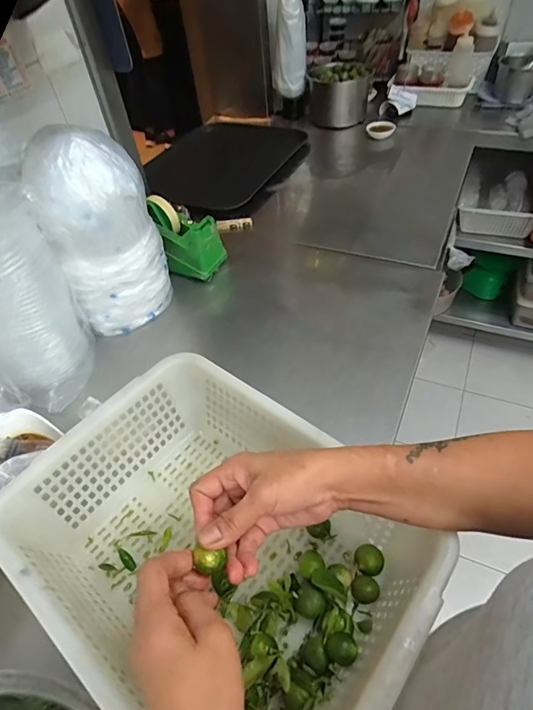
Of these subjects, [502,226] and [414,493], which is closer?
[414,493]

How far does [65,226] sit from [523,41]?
5.083ft

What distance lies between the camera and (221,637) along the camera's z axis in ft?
0.837

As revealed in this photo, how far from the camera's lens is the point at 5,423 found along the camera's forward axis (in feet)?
1.721

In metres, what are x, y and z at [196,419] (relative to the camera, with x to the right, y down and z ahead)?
(-0.088, 0.082, 0.535)

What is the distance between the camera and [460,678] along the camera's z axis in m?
0.222

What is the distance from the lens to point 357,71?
3.860 feet

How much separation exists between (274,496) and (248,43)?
4.403 ft

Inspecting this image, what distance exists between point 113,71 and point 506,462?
820 millimetres

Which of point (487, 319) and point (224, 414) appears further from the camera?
point (487, 319)

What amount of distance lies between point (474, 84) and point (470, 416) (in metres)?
1.097

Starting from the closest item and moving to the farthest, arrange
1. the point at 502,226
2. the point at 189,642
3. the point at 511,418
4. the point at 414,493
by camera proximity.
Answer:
1. the point at 189,642
2. the point at 414,493
3. the point at 502,226
4. the point at 511,418

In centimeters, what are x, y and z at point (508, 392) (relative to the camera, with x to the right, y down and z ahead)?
(93.5, 14.4, 163.5)

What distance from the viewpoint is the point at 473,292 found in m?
1.695

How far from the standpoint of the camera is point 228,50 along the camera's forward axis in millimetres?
1305

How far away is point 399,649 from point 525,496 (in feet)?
0.459

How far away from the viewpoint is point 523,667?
0.191 m

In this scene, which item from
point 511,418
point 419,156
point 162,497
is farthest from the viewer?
point 511,418

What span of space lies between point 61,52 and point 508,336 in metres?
1.708

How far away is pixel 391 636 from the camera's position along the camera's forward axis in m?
0.302

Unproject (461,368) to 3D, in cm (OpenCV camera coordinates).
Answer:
(78.7, 5.4, 170.9)

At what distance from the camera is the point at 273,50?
45.97 inches
